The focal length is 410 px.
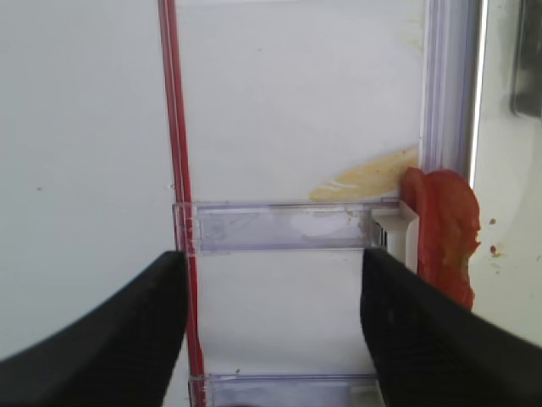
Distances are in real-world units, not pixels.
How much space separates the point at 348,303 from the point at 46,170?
23.0cm

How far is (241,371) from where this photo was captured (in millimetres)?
316

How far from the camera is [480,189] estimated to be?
0.901ft

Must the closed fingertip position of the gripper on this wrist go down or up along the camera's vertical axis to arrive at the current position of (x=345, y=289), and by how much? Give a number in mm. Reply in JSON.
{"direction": "down", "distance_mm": 47}

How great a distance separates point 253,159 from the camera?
27.7cm

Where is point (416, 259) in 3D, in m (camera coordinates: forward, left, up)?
(0.240, -0.083, -0.043)

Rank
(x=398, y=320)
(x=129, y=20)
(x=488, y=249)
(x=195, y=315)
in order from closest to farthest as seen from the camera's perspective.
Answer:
(x=398, y=320) → (x=129, y=20) → (x=488, y=249) → (x=195, y=315)

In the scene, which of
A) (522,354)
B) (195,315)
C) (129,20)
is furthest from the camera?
(195,315)

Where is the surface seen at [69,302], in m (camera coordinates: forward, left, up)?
(0.308, 0.150, -0.087)

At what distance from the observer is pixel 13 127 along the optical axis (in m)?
0.279

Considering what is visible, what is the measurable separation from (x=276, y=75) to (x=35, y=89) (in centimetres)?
15.7

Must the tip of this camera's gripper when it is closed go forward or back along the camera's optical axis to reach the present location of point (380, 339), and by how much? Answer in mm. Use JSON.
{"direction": "back", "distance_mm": 18}

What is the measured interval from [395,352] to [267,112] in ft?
0.647

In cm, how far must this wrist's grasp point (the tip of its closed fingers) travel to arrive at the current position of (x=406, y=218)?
15.3

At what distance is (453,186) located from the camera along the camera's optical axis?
229mm

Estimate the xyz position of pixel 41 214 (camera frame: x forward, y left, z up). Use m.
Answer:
(0.293, 0.161, -0.021)

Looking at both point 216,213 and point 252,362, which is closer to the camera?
point 216,213

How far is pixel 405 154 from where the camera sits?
0.273 metres

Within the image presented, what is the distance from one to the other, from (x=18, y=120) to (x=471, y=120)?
295 millimetres

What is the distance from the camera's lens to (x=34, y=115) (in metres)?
0.276

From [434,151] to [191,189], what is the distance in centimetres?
16.3

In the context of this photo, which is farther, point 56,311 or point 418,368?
point 56,311

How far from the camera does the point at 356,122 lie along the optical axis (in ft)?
0.884

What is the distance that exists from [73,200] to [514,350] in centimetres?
28.4

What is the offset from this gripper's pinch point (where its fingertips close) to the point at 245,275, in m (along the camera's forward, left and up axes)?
(0.176, 0.020, -0.038)

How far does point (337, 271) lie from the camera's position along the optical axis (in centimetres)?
29.4

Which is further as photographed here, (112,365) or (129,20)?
(129,20)
